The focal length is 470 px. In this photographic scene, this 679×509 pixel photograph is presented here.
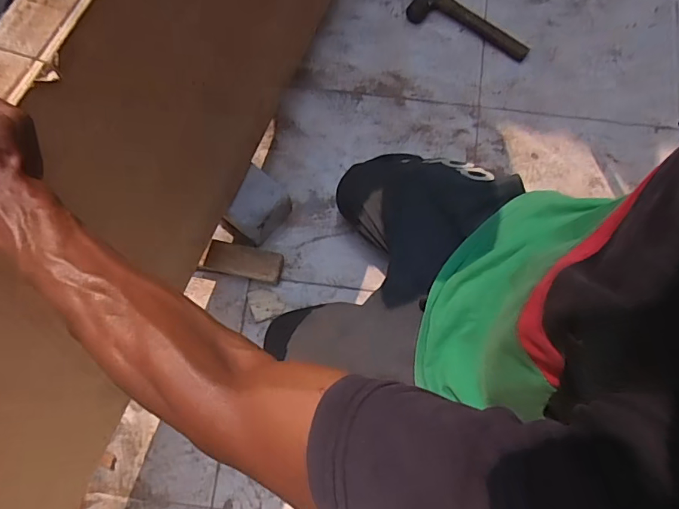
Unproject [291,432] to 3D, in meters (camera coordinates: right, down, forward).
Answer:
(-0.024, 0.089, 0.234)

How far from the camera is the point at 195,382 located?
0.265 m

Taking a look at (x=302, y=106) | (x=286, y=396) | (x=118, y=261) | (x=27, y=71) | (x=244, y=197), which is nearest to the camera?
(x=286, y=396)

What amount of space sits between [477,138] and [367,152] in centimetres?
22.2

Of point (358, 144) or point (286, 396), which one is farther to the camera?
point (358, 144)

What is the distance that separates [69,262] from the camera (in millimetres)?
318

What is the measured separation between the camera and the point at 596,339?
0.222 metres

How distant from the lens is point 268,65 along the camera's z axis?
950 millimetres

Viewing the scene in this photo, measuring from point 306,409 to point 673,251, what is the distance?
0.187 m

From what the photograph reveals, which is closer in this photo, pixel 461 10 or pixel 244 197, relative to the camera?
pixel 244 197

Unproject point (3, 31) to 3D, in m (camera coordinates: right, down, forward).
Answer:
(-0.288, -0.191, 0.403)

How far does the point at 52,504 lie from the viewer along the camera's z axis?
23.43 inches

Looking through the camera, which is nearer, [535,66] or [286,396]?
[286,396]

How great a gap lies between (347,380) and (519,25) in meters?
0.991

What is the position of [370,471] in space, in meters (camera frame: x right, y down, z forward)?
(0.014, 0.096, 0.208)

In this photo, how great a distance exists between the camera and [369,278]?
0.873 meters

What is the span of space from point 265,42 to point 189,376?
80.7 cm

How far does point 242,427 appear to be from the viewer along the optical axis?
24.5 cm

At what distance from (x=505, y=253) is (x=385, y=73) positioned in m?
0.559

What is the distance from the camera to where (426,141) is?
0.928 meters

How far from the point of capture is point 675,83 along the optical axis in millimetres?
960

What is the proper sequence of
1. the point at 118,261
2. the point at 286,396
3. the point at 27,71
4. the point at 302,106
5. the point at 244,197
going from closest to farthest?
the point at 286,396 → the point at 118,261 → the point at 27,71 → the point at 244,197 → the point at 302,106

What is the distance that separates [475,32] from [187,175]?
2.188 feet
